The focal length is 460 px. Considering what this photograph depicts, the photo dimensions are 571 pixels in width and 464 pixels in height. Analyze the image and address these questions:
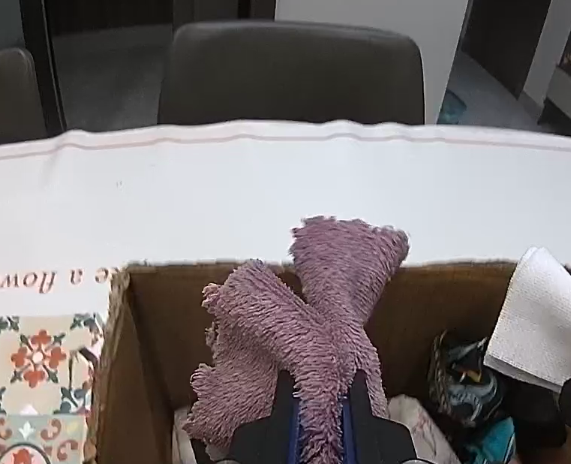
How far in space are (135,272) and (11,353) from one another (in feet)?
0.725

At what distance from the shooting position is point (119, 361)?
0.545 ft

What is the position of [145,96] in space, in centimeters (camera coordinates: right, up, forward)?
(-71.2, 69.2, 220.7)

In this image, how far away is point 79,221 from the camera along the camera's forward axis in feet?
1.435

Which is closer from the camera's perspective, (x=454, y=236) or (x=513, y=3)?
(x=454, y=236)

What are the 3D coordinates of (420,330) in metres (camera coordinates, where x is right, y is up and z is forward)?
(0.069, -0.050, 0.224)

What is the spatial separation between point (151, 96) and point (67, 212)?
6.352ft

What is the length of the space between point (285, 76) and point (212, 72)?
0.099 m

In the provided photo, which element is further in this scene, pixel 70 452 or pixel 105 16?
pixel 105 16

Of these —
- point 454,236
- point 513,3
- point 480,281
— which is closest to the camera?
point 480,281

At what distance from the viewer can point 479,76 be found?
2910 mm

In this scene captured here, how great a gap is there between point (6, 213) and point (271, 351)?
45.2 centimetres

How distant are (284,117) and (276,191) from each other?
177 millimetres

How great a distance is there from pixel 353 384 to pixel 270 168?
16.95 inches

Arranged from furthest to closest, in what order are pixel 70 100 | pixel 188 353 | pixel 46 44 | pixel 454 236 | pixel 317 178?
pixel 70 100, pixel 46 44, pixel 317 178, pixel 454 236, pixel 188 353

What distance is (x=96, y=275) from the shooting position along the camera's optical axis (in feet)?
1.266

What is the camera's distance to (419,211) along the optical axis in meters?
0.482

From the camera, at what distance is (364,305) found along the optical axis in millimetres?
145

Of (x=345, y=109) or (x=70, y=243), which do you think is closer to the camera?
(x=70, y=243)

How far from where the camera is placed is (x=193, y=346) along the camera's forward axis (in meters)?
0.222

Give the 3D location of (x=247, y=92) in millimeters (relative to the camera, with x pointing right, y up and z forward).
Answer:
(-54, 191, 612)

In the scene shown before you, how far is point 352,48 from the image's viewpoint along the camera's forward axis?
2.005ft

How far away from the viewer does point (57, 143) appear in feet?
1.798
